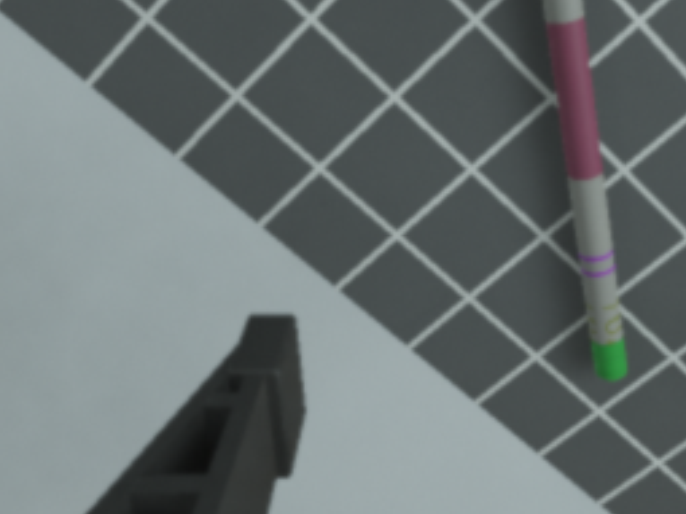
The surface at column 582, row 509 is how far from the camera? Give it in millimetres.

approx. 258 mm

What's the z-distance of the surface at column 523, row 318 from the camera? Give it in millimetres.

approx. 225 mm

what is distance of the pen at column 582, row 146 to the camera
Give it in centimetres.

approx. 18.9 cm

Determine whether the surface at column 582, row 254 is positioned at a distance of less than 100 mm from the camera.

no

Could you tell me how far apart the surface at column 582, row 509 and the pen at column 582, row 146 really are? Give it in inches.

approx. 4.8 in

